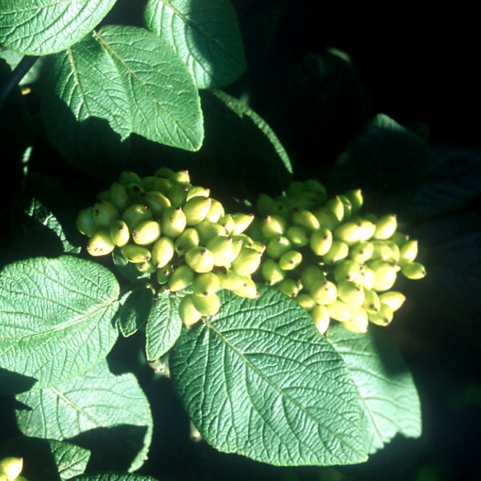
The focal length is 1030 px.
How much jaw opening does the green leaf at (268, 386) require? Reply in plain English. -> 2.2 inches, roughly.
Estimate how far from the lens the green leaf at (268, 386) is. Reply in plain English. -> Looks like 14.2 inches.
